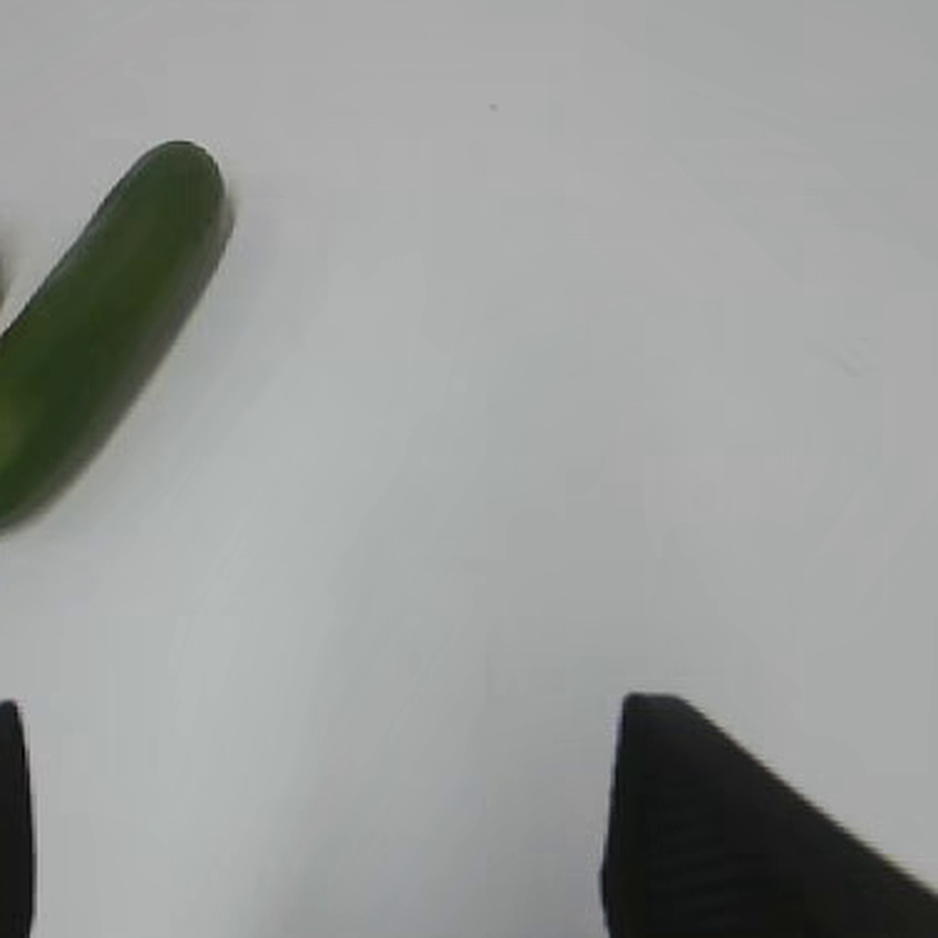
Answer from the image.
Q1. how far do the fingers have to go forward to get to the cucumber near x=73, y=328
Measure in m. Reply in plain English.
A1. Along the gripper's pointing direction, the cucumber near x=73, y=328 lies ahead of the fingertips by 0.291 m.

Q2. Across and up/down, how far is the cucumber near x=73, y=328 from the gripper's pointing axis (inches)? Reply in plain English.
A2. To line the gripper up with the cucumber near x=73, y=328 in its own frame, it should move 3.0 in to the left and 1.2 in down.

